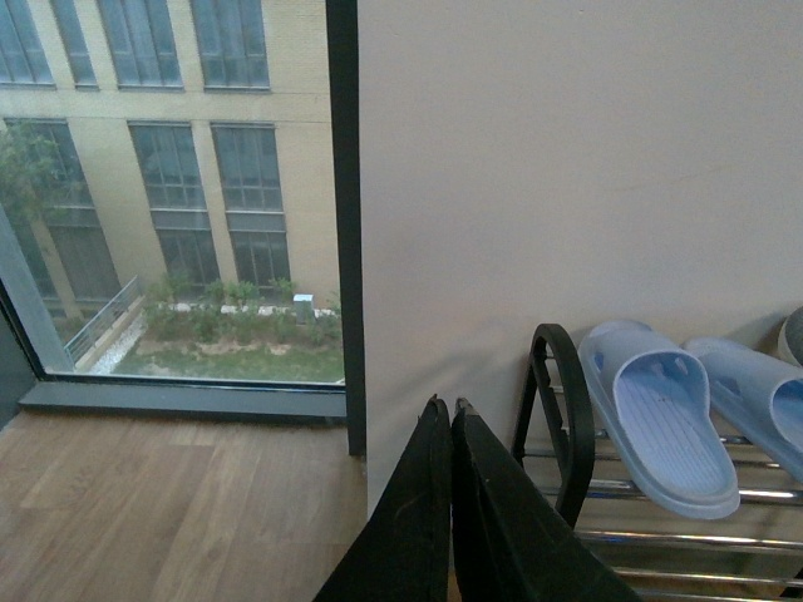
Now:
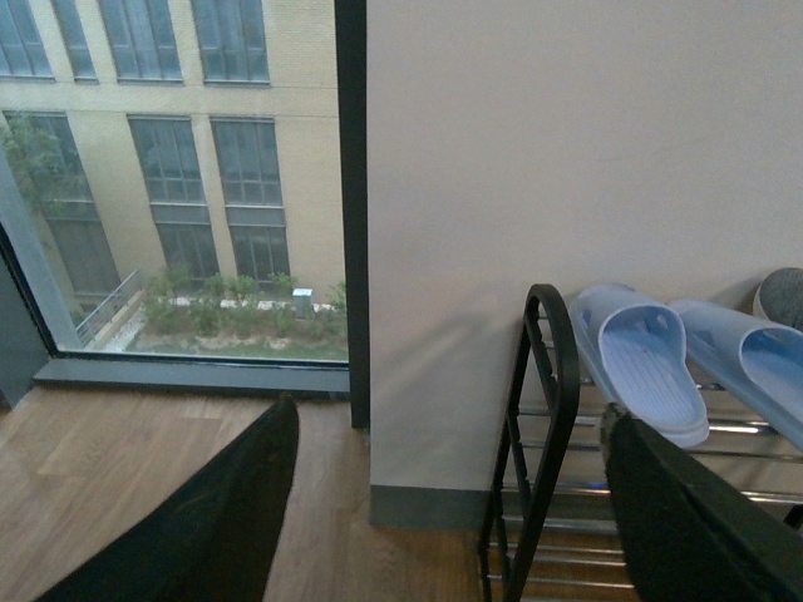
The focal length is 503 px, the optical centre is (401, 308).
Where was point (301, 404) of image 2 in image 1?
[297, 429]
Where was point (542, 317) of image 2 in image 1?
[550, 357]
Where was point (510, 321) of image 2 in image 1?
[514, 356]
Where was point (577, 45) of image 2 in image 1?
[585, 81]
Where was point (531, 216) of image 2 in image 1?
[538, 250]
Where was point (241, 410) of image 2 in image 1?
[234, 436]
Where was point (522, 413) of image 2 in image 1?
[528, 454]
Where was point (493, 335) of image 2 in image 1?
[499, 370]
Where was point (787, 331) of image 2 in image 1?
out of view
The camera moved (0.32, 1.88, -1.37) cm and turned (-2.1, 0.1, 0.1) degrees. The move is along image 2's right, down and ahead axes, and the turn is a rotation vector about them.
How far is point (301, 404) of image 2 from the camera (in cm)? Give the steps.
Match in image 1: (297, 429)
Lens distortion: small
With the camera's turn undone = (297, 429) rotated by (2.1, -0.1, -0.1) degrees = (297, 410)
Disparity in y = 410 - 404 = 6 px, too small to triangulate
Depth by eye: about 113.7 cm
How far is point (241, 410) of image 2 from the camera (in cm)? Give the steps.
Match in image 1: (234, 436)
Lens distortion: small
With the camera's turn undone = (234, 436) rotated by (2.1, -0.1, -0.1) degrees = (235, 417)
Disparity in y = 417 - 410 = 7 px, too small to triangulate
Depth by eye: about 111.5 cm
